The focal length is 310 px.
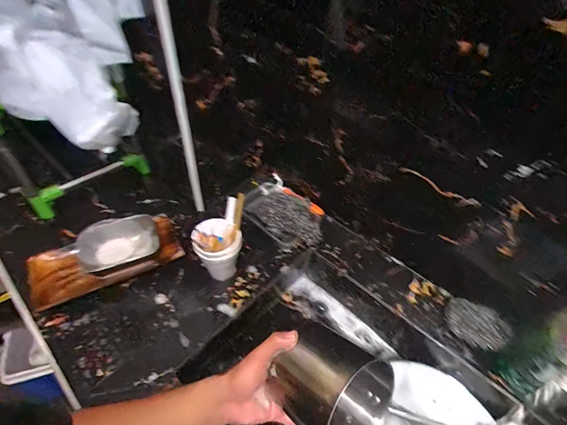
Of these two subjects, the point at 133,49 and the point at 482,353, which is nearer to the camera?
the point at 133,49

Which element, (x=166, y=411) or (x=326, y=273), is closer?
(x=166, y=411)

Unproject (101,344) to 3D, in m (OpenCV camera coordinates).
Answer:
(-0.297, 0.215, 0.504)

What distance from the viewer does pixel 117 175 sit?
70.5 centimetres

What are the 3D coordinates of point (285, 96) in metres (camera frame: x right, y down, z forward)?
(0.005, -0.254, 0.679)

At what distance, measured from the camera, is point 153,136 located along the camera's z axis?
2.214 ft

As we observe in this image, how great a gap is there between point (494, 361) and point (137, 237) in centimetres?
67.9

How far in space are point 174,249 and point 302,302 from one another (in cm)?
29.6

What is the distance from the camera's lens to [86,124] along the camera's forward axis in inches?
20.26

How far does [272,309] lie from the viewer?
2.219 ft

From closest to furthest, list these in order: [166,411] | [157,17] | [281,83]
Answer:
[166,411] → [157,17] → [281,83]

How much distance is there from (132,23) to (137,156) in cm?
33.2

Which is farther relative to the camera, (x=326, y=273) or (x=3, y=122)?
(x=326, y=273)

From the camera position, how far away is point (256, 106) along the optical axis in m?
0.660

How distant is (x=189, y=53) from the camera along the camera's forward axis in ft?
1.525

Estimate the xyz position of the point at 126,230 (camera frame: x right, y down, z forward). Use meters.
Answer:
(-0.312, 0.035, 0.614)

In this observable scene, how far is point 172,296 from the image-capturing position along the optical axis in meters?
0.564

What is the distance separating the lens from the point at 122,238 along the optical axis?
61.0cm

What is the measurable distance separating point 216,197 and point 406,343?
51.3 centimetres

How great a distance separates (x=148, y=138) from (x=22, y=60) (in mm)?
248

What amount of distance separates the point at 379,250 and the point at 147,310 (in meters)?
0.466

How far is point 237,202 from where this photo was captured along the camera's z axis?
531mm

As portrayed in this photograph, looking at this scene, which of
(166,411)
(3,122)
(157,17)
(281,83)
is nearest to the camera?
(166,411)
